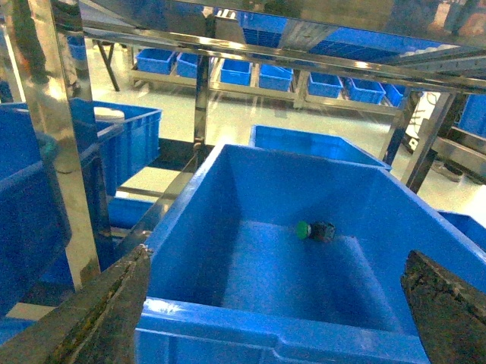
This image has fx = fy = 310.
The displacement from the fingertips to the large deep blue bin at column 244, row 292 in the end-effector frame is 0.8 inches left, 12.5 inches down and 10.5 inches forward.
